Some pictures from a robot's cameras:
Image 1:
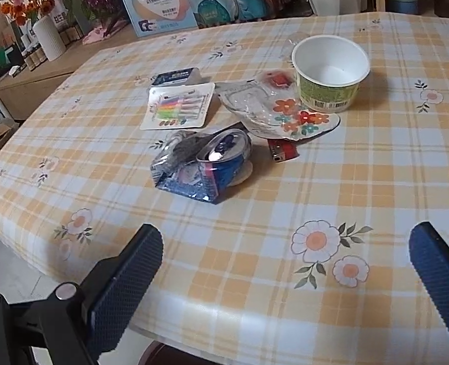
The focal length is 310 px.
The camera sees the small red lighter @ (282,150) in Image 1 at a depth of 30.6 cm.
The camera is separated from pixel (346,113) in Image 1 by 32.1 cm.
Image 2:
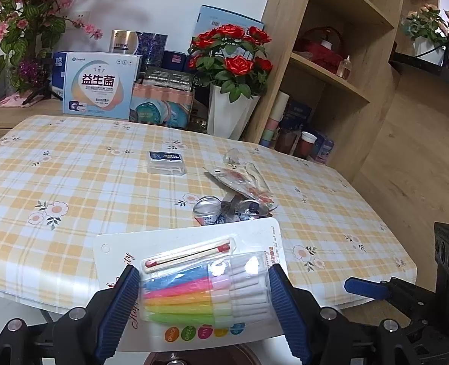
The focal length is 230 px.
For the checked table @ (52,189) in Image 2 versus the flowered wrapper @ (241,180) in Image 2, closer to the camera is the checked table.
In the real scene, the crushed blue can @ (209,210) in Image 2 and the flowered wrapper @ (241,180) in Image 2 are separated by 17.6 cm, point to point.
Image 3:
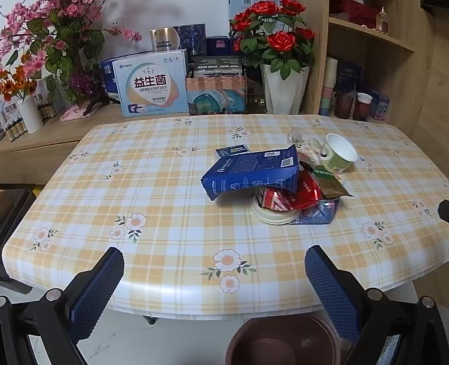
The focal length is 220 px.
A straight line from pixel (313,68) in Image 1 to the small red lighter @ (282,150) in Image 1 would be 10.6 cm long.
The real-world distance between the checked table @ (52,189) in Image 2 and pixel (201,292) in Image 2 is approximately 36.0 cm.
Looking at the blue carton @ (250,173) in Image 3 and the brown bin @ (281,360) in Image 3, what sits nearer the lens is the blue carton.
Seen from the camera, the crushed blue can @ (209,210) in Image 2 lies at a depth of 38.0 cm.
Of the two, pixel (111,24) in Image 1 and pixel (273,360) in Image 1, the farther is pixel (111,24) in Image 1.
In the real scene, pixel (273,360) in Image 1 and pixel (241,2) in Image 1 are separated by 64.8 cm, point to point.
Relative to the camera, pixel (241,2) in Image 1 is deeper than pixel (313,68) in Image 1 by 26.3 cm.
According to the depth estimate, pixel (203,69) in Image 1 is 49.7 cm from the camera.
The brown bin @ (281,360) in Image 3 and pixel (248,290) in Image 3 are 50.5 cm apart.
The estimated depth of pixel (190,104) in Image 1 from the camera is 39.6 cm.
